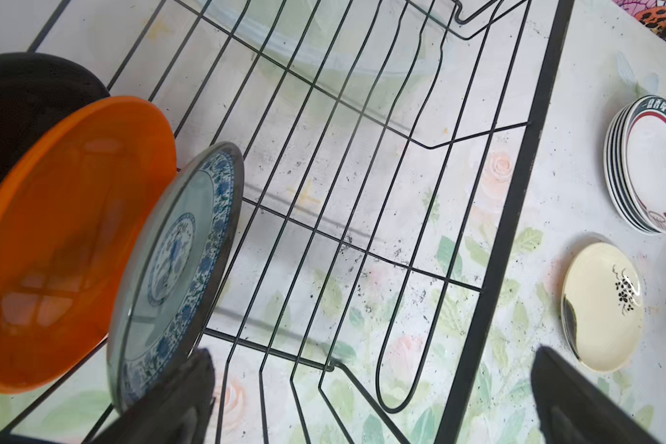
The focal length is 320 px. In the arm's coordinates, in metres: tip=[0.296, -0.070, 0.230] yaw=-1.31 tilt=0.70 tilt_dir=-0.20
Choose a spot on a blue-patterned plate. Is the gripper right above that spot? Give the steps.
Blue-patterned plate: pixel (176, 275)
Where the gripper would land: (288, 280)
Offset right in the picture ≈ -0.079 m
Offset up in the picture ≈ 0.013 m
Picture right, in the arm's axes = (cos(yaw), sin(yaw)) = (cos(-1.31), sin(-1.31)) = (0.258, -0.966)
Picture up, in the arm's axes = (-sin(yaw), cos(yaw)) = (0.966, 0.258)
Move = offset right · picture right + offset up · picture up = -0.079 · (0.258, -0.966) + 0.013 · (0.966, 0.258) = (-0.008, 0.080) m
New position = tip + move = (0.296, -0.070) + (-0.008, 0.080) = (0.288, 0.010) m
Length of the move = √((-0.008)² + 0.080²) = 0.080 m
Lined up (within 0.02 m)? 0.080 ≥ 0.02, so no
